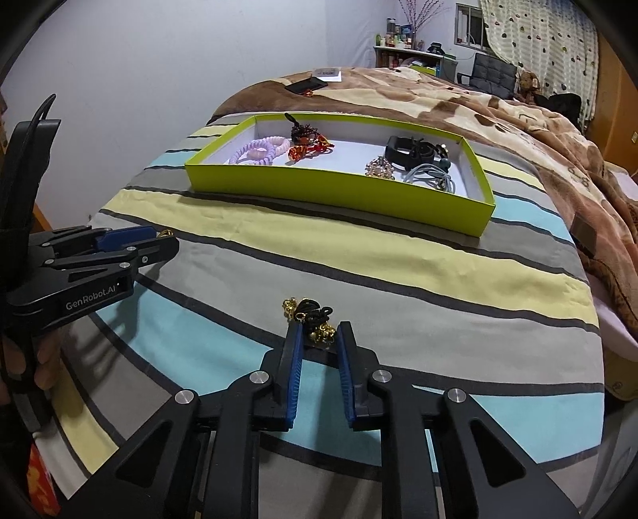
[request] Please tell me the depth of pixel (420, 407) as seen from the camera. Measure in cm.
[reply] 6.4 cm
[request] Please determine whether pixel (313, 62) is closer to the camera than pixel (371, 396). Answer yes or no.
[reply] No
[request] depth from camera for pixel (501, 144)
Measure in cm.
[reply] 45.2 cm
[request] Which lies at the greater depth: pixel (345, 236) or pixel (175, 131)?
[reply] Pixel (175, 131)
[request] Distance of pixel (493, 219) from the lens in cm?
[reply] 17.6 cm
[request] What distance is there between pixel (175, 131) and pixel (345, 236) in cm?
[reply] 150.4 cm
